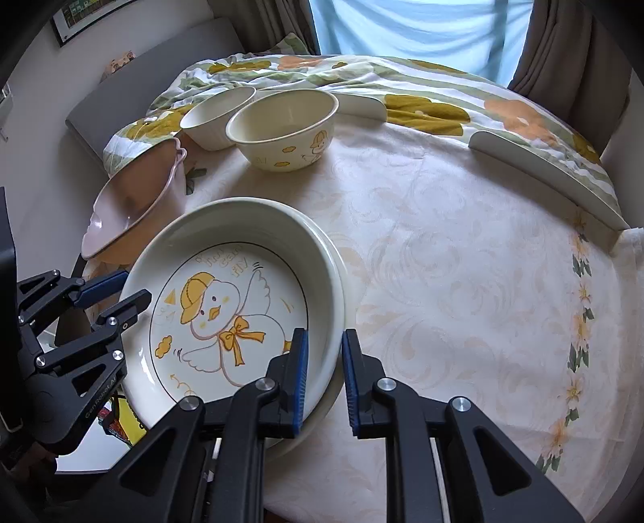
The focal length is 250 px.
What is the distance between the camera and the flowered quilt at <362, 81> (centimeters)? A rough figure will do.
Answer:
67 cm
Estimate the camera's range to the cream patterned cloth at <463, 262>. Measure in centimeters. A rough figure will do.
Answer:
17 cm
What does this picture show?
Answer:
Black gripper jaws reach over a cream patterned cloth holding plates with a cartoon duck design, two cream bowls and a pink tub, with a flowered quilt behind.
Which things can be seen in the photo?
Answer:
Plates, bowls, pink tub, patterned cloth, quilt, curtains, gripper jaws
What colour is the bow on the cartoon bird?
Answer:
Orange-yellow
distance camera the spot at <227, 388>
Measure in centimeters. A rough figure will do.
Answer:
14 cm
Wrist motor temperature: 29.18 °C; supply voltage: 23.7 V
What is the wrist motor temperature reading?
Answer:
The wrist motor temperature is 29.18 °C.
